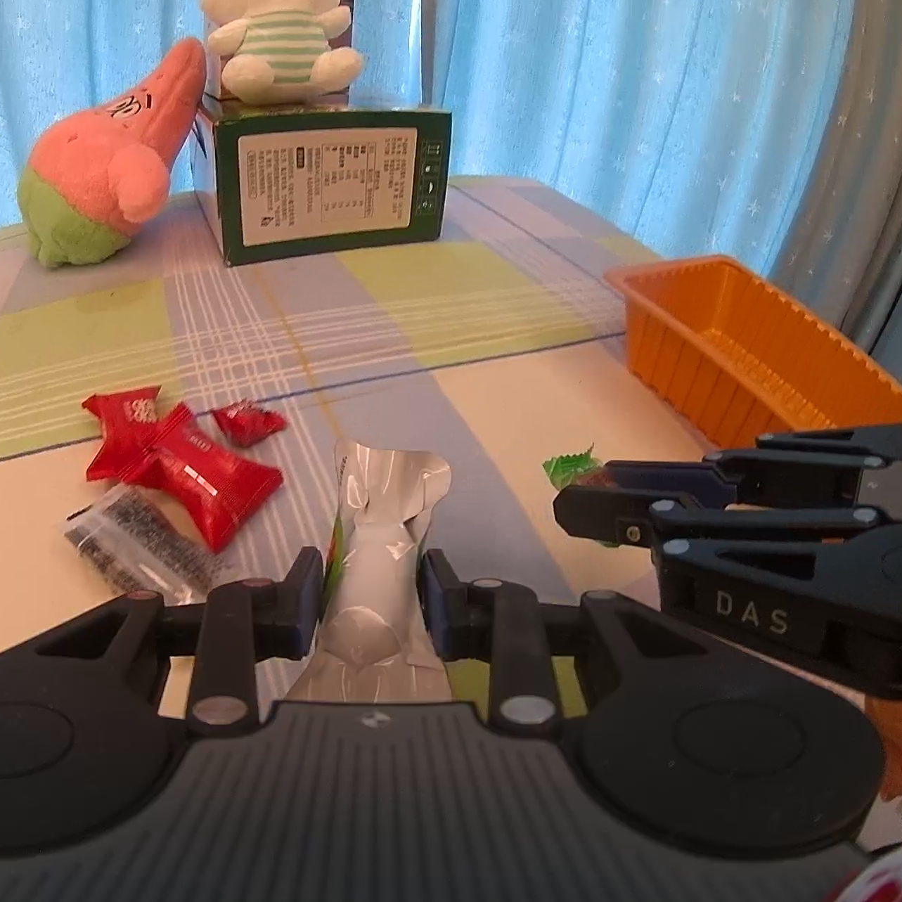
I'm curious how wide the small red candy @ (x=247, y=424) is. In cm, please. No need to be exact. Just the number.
3
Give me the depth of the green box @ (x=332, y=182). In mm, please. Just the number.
392
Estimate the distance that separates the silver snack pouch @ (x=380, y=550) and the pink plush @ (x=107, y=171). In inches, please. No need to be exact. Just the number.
15
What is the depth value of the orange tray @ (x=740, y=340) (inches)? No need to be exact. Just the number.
15
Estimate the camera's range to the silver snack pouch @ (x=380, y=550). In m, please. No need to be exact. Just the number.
0.14
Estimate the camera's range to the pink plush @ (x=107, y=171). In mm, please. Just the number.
354
